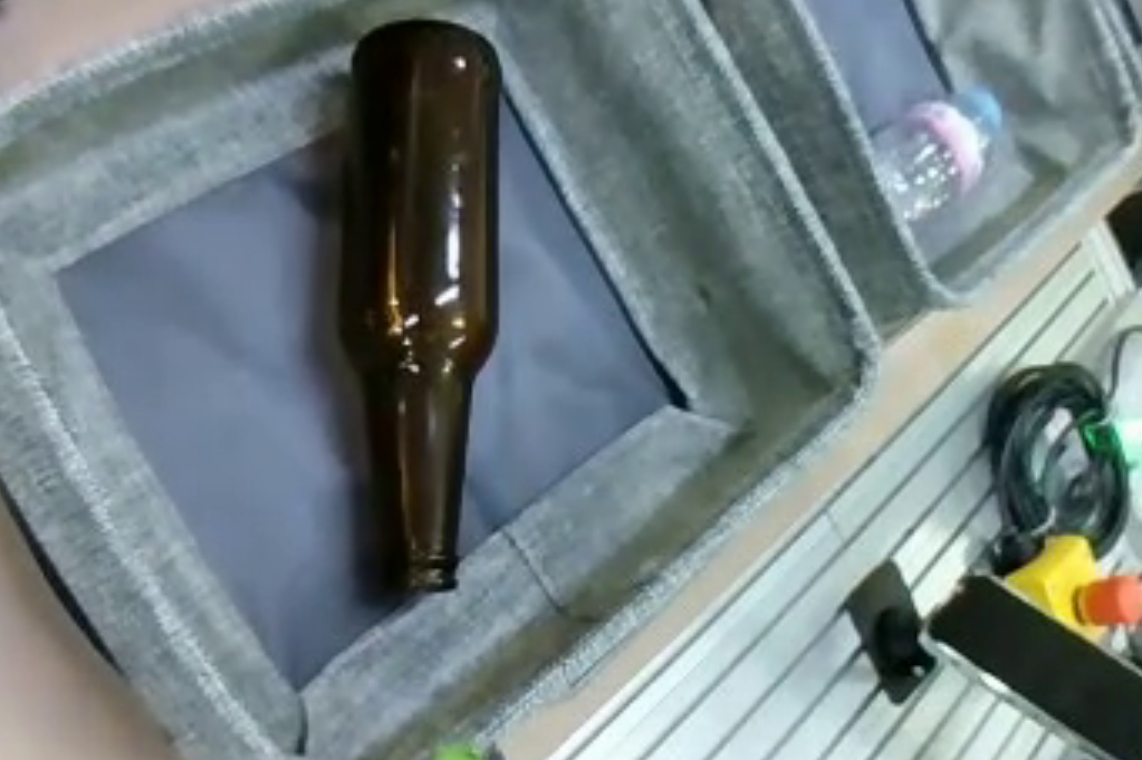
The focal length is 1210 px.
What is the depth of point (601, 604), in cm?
41.8
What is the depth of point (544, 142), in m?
0.48
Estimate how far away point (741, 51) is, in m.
0.49
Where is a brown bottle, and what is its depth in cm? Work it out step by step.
Position in the image: (420, 155)
Opposite edges: (407, 591), (427, 22)
Apparent span = sqrt((427 - 407)**2 + (591 - 22)**2) = 569 px
Real span ~ 19.6 cm
Distance = focal length * real span / apparent span = 1210 * 19.6 / 569 = 41.7 cm
